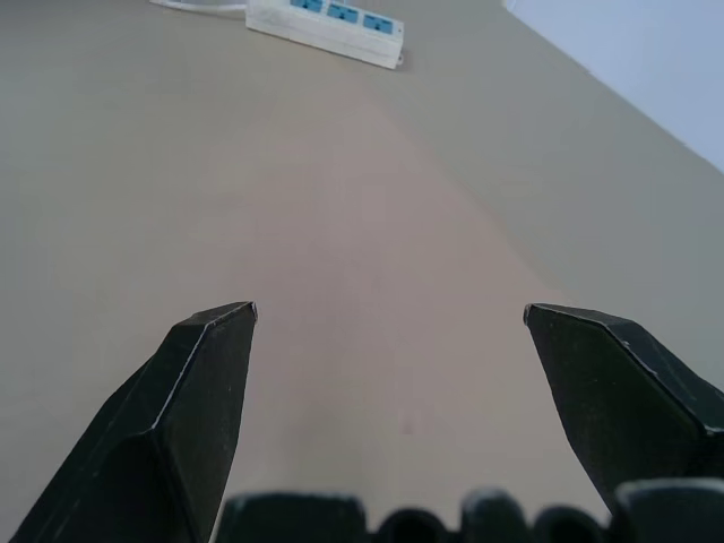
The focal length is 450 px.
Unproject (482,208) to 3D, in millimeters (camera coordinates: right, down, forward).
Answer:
(119, -58, 421)

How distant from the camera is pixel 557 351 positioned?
0.090 metres

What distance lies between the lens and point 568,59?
69.9cm

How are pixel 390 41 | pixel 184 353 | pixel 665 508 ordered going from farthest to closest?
pixel 390 41 > pixel 184 353 > pixel 665 508

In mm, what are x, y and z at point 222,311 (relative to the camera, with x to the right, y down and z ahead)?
(-27, 8, 89)

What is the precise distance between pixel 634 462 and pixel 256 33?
543 mm

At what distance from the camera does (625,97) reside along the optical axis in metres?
0.615

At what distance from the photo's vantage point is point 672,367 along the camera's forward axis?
66 mm

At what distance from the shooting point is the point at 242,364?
9.4cm

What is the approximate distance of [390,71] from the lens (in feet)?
1.721

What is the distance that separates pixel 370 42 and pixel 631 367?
506 millimetres

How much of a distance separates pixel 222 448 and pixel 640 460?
0.067m

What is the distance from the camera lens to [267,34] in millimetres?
500

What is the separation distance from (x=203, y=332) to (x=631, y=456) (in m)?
0.071

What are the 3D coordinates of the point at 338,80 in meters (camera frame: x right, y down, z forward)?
(-0.019, -0.206, 0.486)

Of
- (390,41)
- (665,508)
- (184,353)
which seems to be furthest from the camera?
(390,41)

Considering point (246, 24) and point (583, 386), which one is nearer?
point (583, 386)

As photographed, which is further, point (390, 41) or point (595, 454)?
point (390, 41)

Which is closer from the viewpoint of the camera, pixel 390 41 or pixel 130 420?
pixel 130 420

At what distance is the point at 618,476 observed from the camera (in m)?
0.071

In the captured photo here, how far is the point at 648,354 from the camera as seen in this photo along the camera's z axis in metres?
0.069

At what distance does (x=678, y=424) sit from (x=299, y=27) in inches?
20.79
